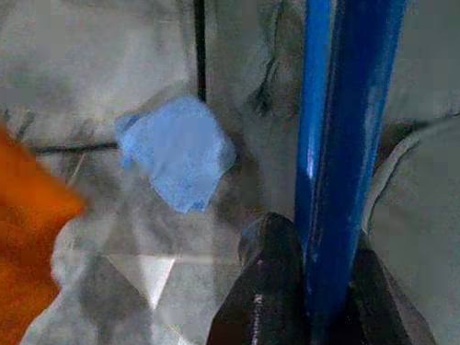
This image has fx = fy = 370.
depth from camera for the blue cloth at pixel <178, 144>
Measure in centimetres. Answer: about 75.7 cm
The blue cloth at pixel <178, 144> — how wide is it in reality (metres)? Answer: about 0.211 m
